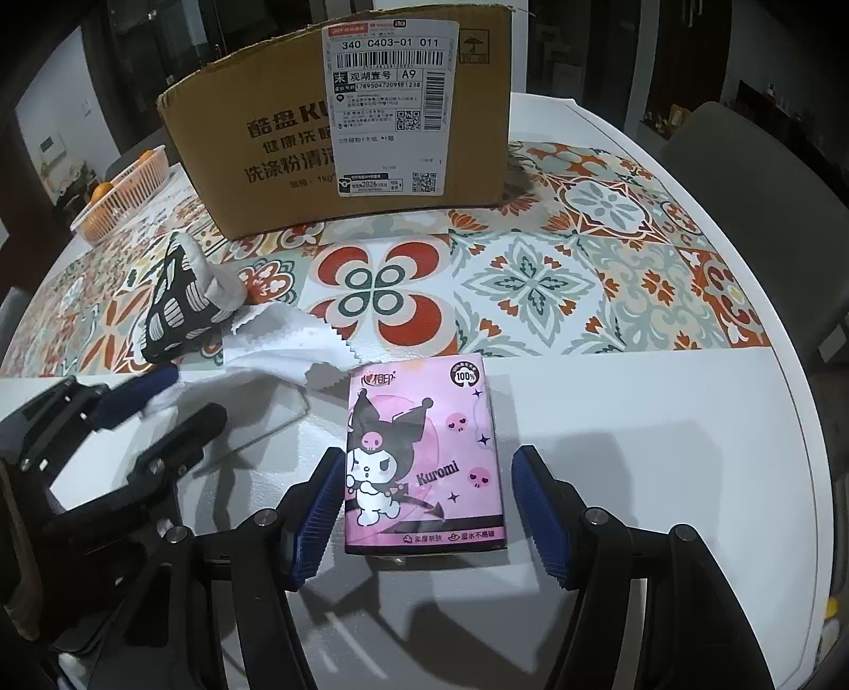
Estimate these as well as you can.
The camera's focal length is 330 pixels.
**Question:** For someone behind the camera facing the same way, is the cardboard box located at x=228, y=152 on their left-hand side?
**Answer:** yes

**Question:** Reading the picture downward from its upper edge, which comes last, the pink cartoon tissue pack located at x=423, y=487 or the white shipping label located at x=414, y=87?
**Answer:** the pink cartoon tissue pack

